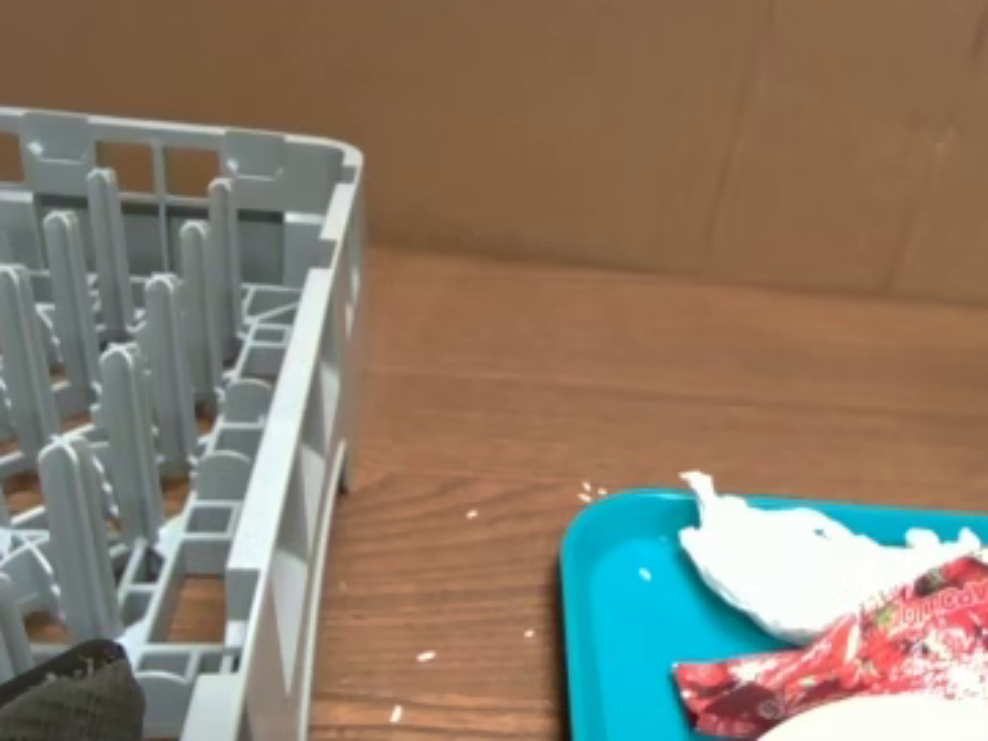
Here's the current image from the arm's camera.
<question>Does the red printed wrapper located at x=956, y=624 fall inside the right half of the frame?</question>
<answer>yes</answer>
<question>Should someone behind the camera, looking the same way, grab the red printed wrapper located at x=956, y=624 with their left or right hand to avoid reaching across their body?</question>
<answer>right</answer>
